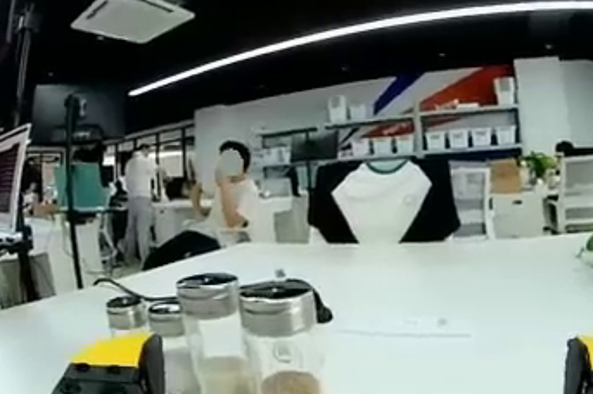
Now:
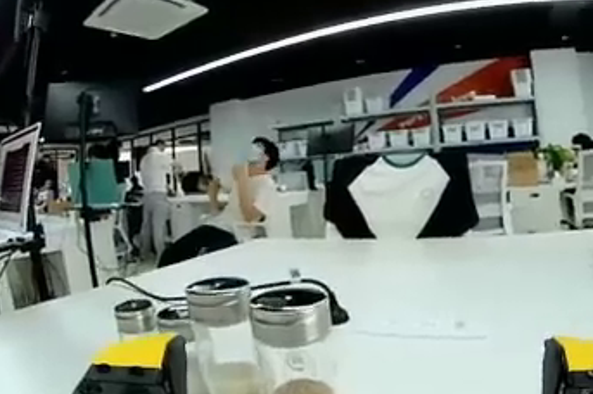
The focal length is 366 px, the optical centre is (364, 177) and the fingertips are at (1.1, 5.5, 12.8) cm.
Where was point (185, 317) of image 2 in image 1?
[175, 311]
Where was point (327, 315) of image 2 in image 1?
[313, 309]
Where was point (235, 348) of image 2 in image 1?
[224, 341]
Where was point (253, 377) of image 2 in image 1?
[241, 370]
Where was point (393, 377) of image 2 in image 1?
[376, 373]
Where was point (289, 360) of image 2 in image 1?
[276, 351]
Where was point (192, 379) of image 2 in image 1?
[182, 373]
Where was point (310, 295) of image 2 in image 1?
[296, 289]
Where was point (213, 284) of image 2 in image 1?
[203, 279]
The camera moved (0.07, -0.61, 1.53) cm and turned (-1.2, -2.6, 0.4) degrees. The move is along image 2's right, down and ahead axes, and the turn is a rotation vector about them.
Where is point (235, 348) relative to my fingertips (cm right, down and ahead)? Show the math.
In image 1: (224, 341)
Lens distortion: large, but it mostly cancels out here
Corrected for the turn = (224, 341) rotated by (1.2, 2.6, -0.4) degrees = (245, 330)
Parallax in y = 330 - 348 = -18 px
Pixels from centre = 330 - 177 = 153 px
Depth = (focal length * move down - pixels from centre * move ahead) / parallax = (366 * (-0.61) - 153 * 1.53) / (-18) = (-223.26 - 234.09) / (-18) = -457.35 / (-18) = 25.4 cm
Right of the camera: about -10.1 cm
Down from the camera: about 13.5 cm
Offset = (right, down, depth) - fingertips = (-10.1, 13.5, 25.4) - (1.1, 5.5, 12.8) = (-11.2, 8.0, 12.6) cm
Between the fingers? no
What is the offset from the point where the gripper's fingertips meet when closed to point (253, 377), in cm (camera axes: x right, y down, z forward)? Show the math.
In image 1: (241, 370)
Lens distortion: large, but it mostly cancels out here
Corrected for the turn = (241, 370) rotated by (1.2, 2.6, -0.4) degrees = (262, 358)
Parallax in y = 358 - 377 = -19 px
Pixels from centre = 358 - 177 = 181 px
Depth = (focal length * move down - pixels from centre * move ahead) / parallax = (366 * (-0.61) - 181 * 1.53) / (-19) = (-223.26 - 276.93) / (-19) = -500.19 / (-19) = 26.3 cm
Right of the camera: about -9.3 cm
Down from the camera: about 16.7 cm
Offset = (right, down, depth) - fingertips = (-9.3, 16.7, 26.3) - (1.1, 5.5, 12.8) = (-10.4, 11.2, 13.5) cm
Between the fingers? no
